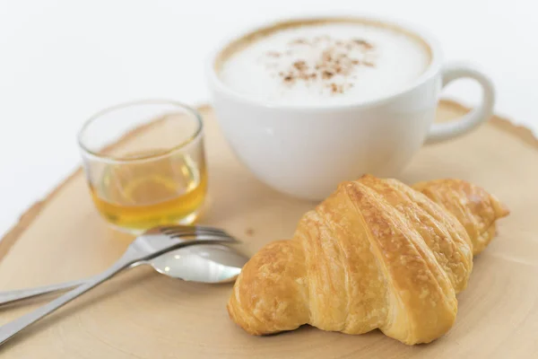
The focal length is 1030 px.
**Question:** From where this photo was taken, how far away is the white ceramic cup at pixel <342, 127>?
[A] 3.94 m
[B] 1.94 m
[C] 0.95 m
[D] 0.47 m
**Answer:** [D] 0.47 m

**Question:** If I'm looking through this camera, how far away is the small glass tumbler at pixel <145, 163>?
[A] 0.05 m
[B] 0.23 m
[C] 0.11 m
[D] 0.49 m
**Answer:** [D] 0.49 m

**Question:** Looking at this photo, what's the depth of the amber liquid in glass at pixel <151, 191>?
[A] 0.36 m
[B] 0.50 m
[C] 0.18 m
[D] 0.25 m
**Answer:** [B] 0.50 m

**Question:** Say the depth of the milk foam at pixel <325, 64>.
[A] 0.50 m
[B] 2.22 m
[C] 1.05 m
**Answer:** [A] 0.50 m

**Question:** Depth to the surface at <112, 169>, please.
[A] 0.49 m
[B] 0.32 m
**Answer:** [A] 0.49 m

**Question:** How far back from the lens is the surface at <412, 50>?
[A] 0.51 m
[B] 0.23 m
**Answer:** [A] 0.51 m

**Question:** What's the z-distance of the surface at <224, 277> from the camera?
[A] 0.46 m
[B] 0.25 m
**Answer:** [A] 0.46 m

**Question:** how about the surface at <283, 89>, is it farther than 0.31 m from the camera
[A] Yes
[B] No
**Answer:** [A] Yes

